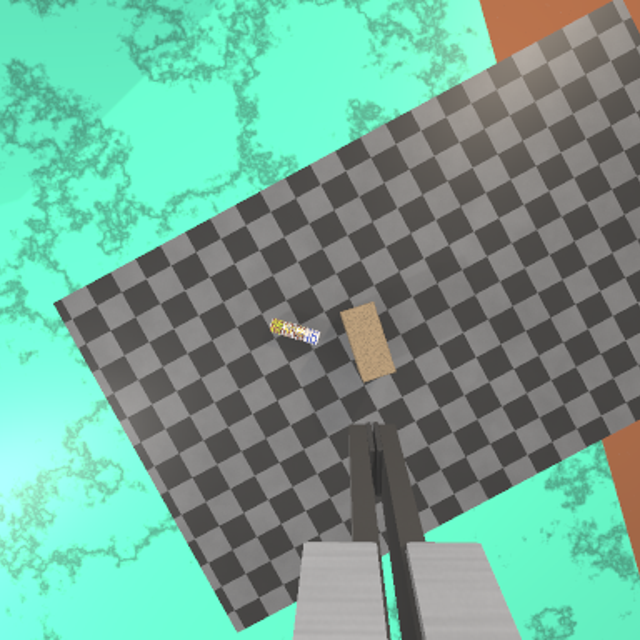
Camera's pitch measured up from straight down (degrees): 3
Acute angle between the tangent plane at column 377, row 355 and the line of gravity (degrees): 90
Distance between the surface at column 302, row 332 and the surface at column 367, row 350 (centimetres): 7.3
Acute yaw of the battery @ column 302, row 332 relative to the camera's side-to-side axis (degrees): 16
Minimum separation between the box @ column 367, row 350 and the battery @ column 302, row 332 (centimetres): 2.5
